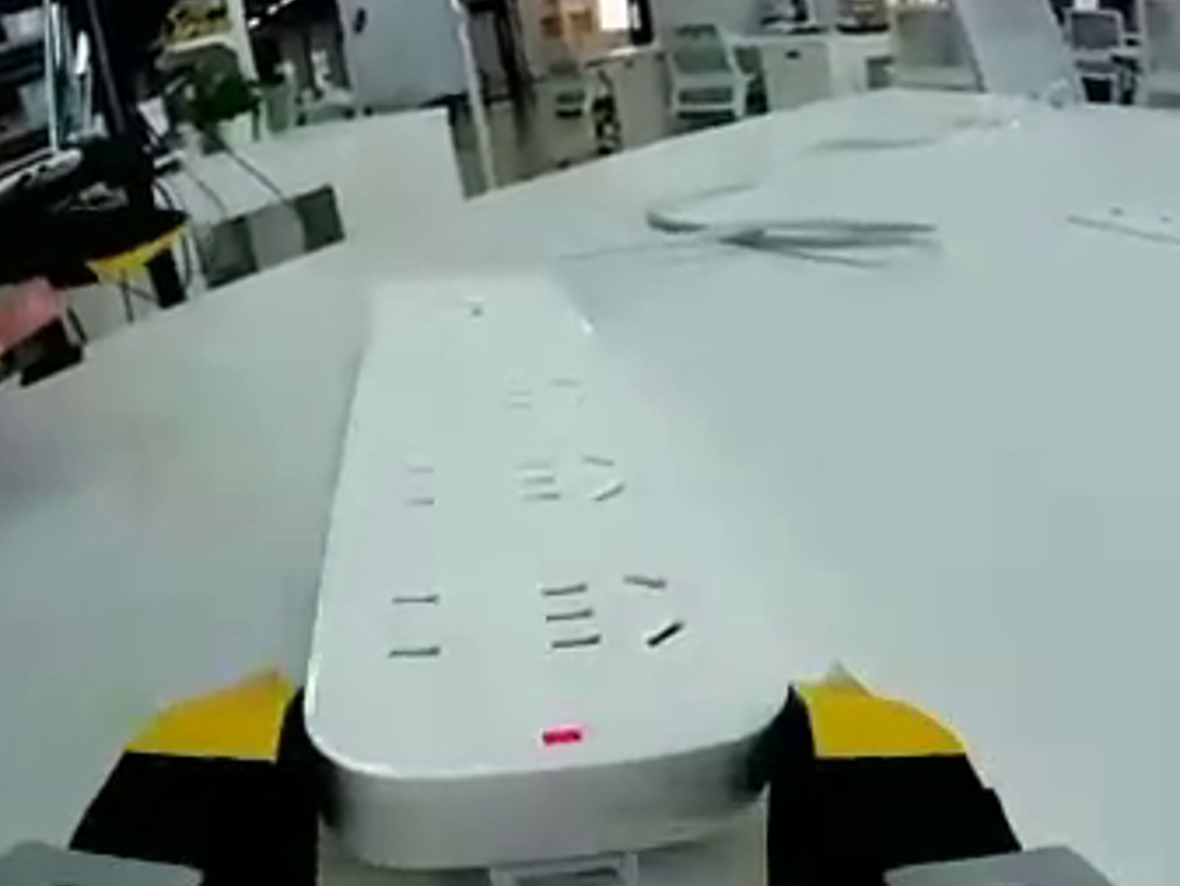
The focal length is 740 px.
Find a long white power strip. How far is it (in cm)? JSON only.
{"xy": [551, 681], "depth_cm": 9.5}
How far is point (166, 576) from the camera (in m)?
0.197
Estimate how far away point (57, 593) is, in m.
0.191
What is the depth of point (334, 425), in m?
0.275
